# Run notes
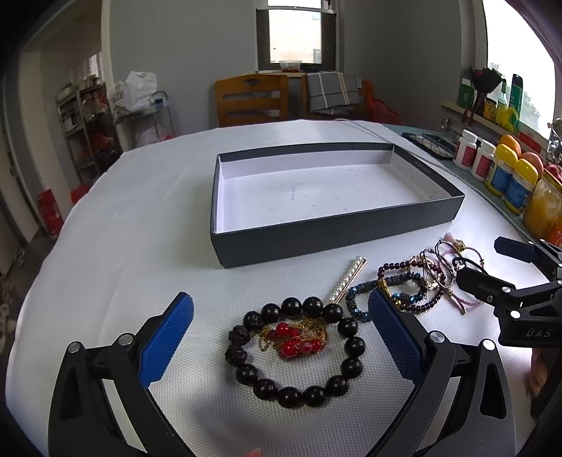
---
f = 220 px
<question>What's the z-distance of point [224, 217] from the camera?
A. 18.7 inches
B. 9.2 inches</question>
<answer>B</answer>
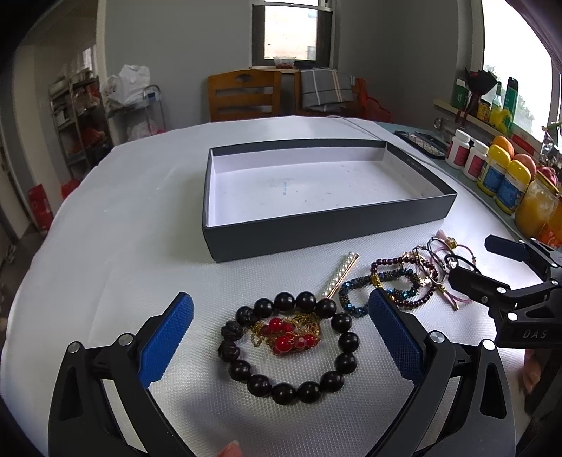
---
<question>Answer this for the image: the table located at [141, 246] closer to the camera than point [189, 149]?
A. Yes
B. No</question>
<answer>A</answer>
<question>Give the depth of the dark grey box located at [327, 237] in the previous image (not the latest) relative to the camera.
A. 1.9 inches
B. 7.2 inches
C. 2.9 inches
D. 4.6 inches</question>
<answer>B</answer>
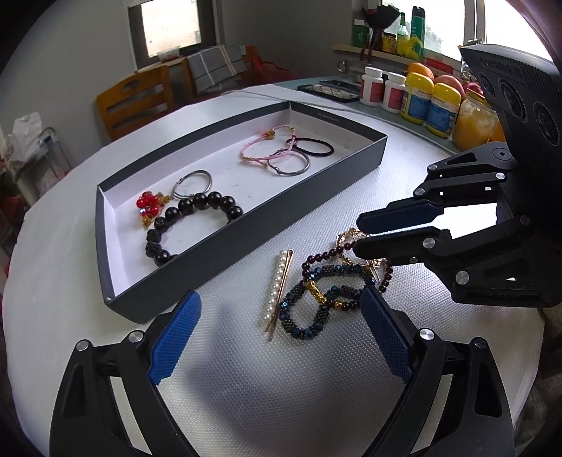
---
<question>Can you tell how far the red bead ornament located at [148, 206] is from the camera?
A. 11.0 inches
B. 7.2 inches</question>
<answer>B</answer>
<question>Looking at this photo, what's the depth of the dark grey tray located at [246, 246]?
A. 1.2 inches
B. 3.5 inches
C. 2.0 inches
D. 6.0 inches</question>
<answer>D</answer>
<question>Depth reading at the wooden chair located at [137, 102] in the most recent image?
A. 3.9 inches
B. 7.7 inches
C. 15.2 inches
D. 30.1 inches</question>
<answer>D</answer>
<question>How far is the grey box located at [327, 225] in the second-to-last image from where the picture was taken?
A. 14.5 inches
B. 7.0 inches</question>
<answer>B</answer>
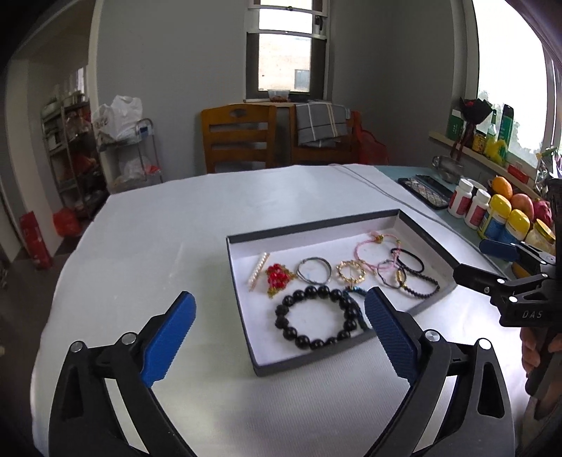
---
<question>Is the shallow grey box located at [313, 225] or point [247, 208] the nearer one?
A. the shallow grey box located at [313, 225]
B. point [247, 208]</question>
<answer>A</answer>
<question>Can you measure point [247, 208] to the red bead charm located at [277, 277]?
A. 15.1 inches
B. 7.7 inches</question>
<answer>B</answer>
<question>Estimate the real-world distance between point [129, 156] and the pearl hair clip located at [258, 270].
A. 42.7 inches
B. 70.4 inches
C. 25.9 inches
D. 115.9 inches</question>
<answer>A</answer>
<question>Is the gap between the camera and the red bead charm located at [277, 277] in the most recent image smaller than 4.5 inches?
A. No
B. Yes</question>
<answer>A</answer>
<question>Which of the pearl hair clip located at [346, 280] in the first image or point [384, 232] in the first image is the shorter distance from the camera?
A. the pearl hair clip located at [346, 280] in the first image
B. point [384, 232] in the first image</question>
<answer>A</answer>
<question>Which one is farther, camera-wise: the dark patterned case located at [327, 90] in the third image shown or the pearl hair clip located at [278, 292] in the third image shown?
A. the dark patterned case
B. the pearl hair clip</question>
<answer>A</answer>
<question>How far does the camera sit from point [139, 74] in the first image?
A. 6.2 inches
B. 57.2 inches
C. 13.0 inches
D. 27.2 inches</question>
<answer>D</answer>
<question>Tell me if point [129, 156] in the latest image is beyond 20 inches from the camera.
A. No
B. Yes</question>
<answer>B</answer>
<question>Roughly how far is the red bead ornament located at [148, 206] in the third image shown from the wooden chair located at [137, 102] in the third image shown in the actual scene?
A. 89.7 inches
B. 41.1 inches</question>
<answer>B</answer>
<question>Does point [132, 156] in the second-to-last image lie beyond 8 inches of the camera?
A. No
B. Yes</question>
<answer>B</answer>
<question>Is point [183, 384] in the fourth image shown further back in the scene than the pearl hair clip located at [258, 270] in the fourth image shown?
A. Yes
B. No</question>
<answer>B</answer>
